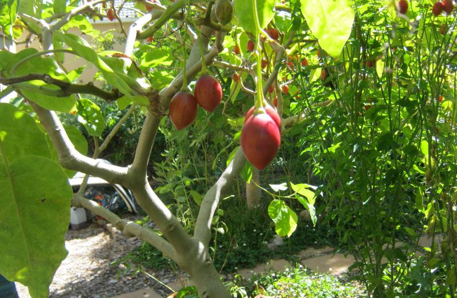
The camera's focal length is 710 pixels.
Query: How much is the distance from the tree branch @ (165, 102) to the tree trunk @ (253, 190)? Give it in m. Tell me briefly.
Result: Roughly 2.472 meters in a straight line.
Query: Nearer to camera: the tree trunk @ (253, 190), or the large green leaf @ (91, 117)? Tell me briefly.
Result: The large green leaf is nearer the lens.
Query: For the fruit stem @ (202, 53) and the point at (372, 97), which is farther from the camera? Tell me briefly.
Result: The point at (372, 97) is farther.
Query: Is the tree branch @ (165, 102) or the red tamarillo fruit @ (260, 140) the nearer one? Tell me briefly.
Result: The red tamarillo fruit is closest.
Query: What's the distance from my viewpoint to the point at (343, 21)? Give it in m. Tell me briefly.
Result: 0.888 meters.
